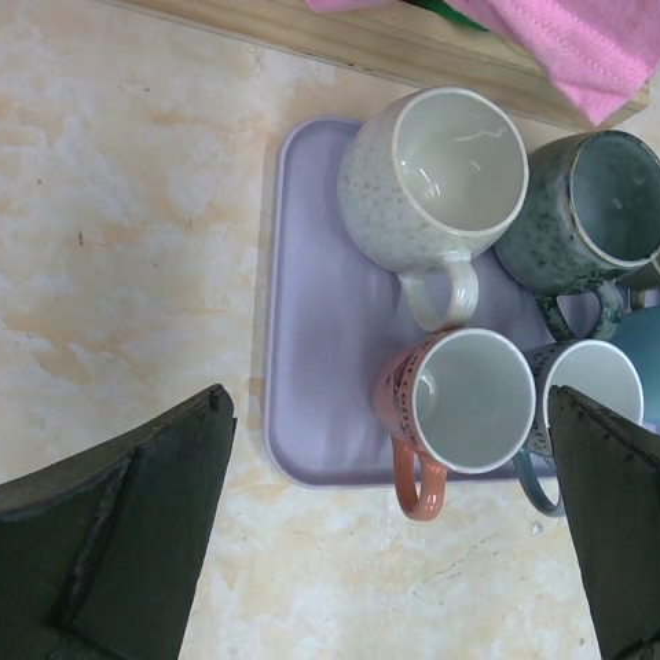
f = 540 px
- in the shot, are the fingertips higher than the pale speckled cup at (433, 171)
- No
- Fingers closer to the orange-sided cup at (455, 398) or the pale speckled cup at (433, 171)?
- The orange-sided cup
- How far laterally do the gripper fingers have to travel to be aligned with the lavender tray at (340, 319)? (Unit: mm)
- Left by 31 millimeters
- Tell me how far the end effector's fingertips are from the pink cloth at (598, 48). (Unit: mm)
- Approx. 115 millimeters
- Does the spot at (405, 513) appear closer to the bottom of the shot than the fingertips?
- Yes
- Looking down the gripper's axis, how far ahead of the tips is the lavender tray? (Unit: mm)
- Approx. 134 millimeters
